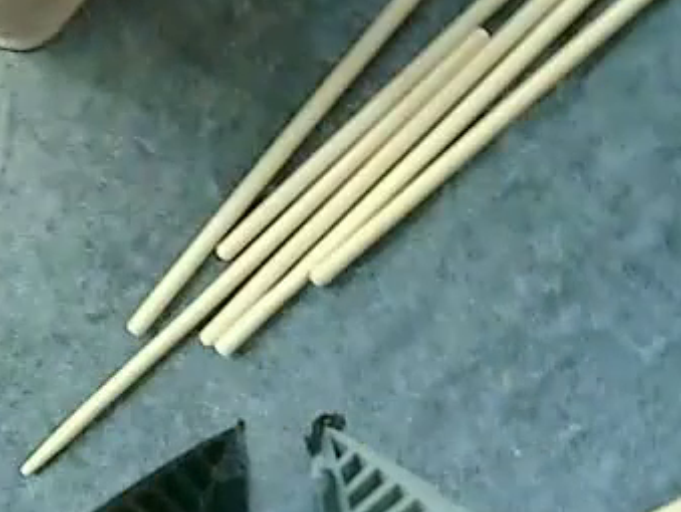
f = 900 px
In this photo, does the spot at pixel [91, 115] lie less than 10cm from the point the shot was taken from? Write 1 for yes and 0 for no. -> 0
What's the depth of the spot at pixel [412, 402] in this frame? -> 26.4cm.
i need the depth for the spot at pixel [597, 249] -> 25.7cm.
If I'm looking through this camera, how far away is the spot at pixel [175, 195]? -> 27.0cm.
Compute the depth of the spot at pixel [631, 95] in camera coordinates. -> 25.4cm.
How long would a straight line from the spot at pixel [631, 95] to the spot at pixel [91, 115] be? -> 15.4cm.
